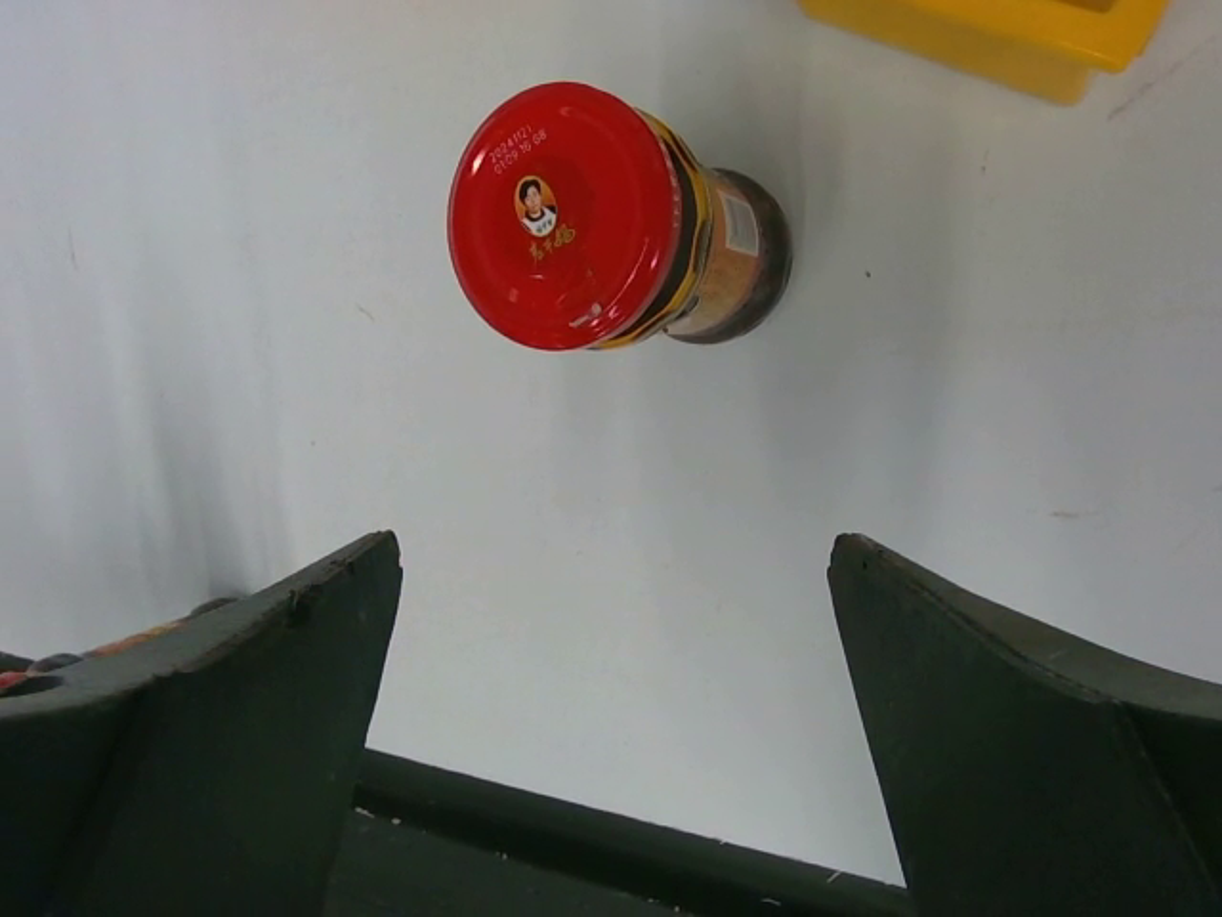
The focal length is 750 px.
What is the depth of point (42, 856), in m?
0.06
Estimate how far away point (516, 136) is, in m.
0.19
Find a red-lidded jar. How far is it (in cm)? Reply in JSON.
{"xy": [596, 239], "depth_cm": 18.1}
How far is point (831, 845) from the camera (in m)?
0.32
